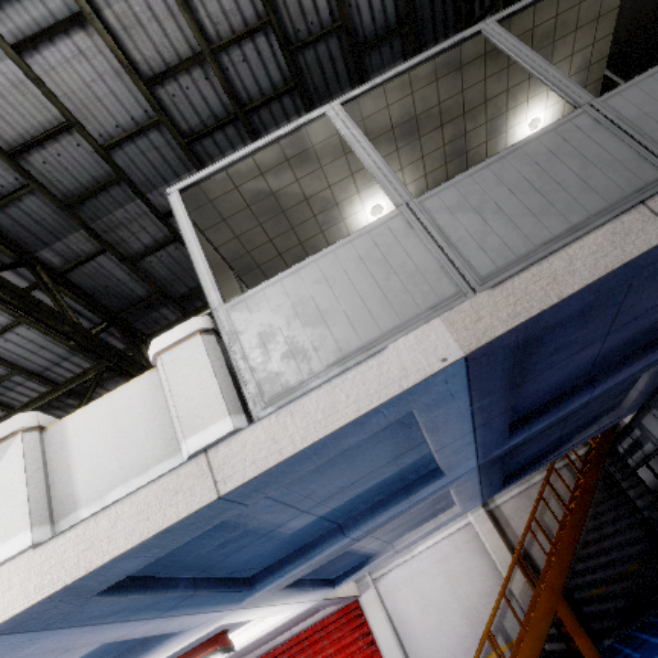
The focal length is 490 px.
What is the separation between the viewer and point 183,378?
4.20 metres

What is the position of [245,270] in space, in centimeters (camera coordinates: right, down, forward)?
(-110, -81, 681)

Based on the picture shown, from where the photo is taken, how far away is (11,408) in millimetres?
10158

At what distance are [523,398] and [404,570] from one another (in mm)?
9836

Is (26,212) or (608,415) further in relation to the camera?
(608,415)

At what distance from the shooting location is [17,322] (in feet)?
28.2

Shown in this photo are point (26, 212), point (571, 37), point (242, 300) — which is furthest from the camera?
point (26, 212)

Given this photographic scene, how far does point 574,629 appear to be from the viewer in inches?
392

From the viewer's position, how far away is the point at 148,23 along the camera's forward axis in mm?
5979

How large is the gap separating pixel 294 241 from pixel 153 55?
9.28 ft

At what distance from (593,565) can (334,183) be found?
12.3 m

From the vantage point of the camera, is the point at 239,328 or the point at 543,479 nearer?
the point at 239,328

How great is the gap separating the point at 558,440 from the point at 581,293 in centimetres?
706

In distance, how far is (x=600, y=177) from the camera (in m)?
3.97

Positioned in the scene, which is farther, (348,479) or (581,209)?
(348,479)

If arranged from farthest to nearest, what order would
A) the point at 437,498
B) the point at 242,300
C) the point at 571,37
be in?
the point at 437,498 > the point at 571,37 > the point at 242,300

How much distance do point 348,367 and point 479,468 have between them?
4.29 m

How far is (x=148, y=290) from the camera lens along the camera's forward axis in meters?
9.23

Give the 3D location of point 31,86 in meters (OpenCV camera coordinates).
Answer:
(-3.45, -2.85, 6.06)

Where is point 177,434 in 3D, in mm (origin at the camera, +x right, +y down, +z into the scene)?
(-1186, 842, 4054)

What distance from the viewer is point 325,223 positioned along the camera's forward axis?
670cm

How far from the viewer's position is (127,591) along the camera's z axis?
4.54m

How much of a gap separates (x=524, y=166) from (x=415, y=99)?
81.0 inches
